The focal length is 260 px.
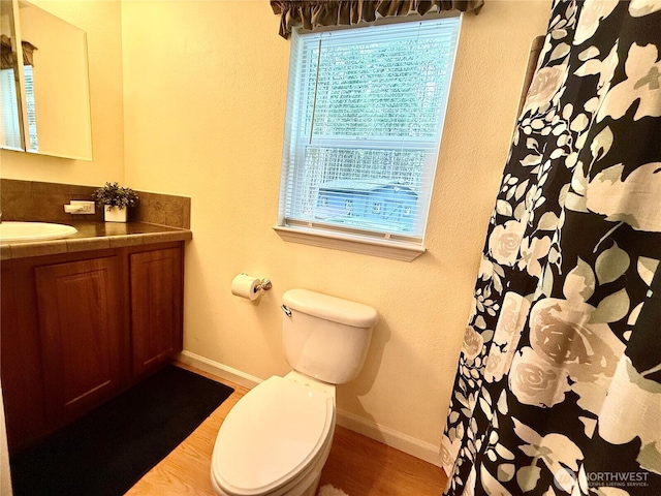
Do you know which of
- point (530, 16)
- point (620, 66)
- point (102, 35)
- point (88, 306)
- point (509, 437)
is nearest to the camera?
point (620, 66)

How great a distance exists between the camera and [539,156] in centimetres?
76

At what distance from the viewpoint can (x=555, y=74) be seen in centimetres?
74

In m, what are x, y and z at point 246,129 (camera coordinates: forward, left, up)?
(1.32, 0.43, 0.60)

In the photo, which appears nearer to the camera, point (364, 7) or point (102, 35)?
point (364, 7)

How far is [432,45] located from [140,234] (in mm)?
1575

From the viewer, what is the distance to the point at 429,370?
1186mm

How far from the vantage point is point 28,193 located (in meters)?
1.31

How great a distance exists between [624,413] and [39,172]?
7.40 feet

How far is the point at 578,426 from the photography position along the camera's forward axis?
18.7 inches

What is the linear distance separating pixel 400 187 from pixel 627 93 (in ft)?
2.61

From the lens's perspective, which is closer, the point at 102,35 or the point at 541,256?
the point at 541,256

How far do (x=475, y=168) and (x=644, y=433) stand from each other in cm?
87

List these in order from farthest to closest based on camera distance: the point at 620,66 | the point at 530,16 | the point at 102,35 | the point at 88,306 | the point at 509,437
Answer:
the point at 102,35, the point at 88,306, the point at 530,16, the point at 509,437, the point at 620,66

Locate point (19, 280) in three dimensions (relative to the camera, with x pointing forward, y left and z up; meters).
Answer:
(0.93, 1.12, -0.12)

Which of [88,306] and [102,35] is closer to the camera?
[88,306]

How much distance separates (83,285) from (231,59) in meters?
1.26

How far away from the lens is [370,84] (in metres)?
1.18

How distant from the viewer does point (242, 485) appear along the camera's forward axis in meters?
0.70

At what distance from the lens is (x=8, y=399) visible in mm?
961

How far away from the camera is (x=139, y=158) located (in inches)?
63.6

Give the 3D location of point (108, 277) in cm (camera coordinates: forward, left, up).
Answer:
(121, 103, -14)

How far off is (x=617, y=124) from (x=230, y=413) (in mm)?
1252
